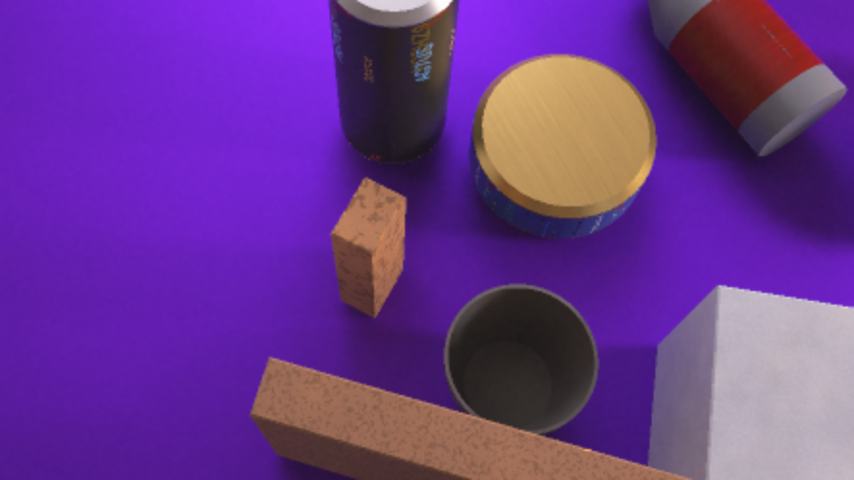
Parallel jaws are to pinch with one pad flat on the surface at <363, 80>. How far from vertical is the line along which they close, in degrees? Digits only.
90

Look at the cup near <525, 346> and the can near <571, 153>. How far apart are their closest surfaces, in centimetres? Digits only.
4.4

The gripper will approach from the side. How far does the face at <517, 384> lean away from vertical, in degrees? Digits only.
90

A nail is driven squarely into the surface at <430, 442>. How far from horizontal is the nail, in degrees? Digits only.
90

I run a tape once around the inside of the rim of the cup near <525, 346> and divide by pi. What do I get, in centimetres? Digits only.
5.9

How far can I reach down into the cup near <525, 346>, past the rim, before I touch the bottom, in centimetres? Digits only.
5.0

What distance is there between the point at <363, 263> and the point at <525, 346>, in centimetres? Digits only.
10.2

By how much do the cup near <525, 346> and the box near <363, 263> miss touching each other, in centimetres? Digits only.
3.7

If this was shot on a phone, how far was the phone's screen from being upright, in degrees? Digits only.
70

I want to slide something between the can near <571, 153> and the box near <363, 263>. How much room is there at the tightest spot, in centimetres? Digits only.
5.1

